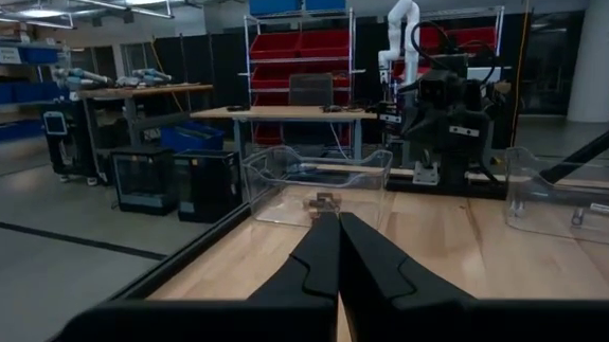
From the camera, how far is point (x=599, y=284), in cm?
40.8

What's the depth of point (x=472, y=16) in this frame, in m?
3.770

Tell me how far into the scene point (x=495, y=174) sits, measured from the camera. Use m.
0.736

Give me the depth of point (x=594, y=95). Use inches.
168.9

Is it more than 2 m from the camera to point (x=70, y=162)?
Yep.

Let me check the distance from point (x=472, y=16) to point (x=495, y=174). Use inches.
149.0

